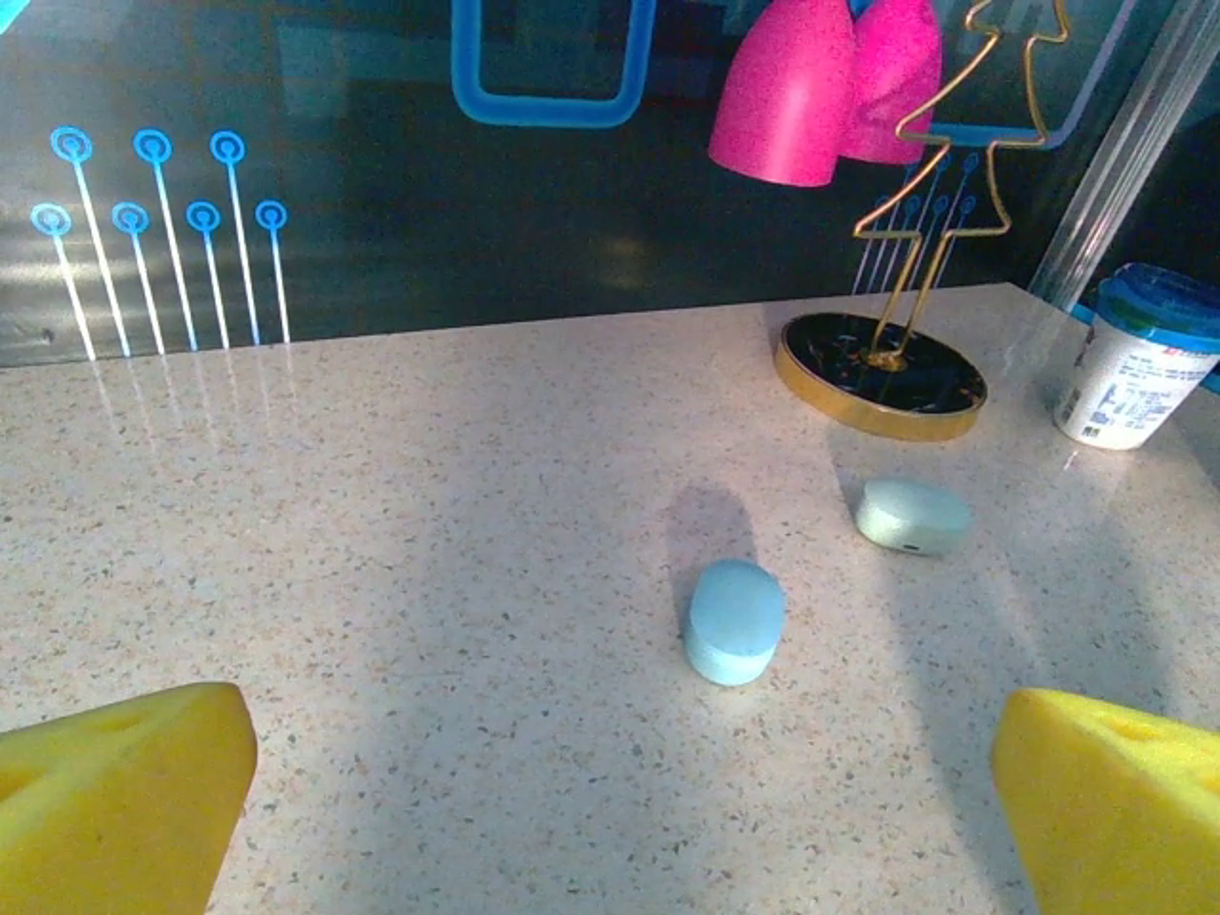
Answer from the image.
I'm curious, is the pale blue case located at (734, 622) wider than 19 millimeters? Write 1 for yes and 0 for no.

1

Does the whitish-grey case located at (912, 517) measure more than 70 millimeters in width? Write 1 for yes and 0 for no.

0

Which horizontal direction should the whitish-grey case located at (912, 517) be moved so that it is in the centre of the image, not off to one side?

Left.

